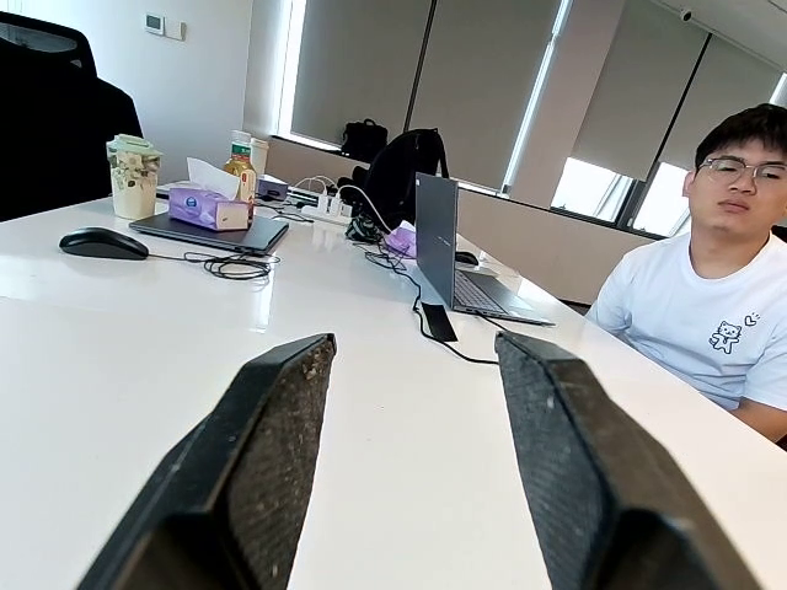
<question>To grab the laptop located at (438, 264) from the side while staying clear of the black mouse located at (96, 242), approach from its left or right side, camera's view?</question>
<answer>right</answer>
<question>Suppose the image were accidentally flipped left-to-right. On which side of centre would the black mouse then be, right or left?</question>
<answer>right</answer>
